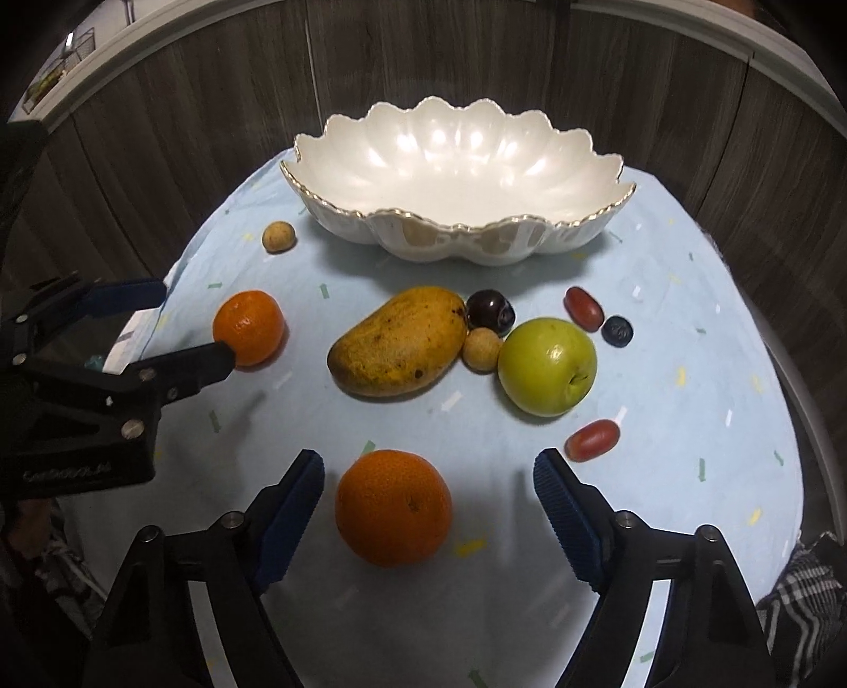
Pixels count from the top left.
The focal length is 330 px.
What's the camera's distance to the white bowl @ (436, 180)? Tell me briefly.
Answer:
Estimated at 284 mm.
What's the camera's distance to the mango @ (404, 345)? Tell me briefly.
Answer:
Estimated at 149 mm.
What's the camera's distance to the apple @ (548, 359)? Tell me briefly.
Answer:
Estimated at 133 mm.
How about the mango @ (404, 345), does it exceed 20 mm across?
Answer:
yep
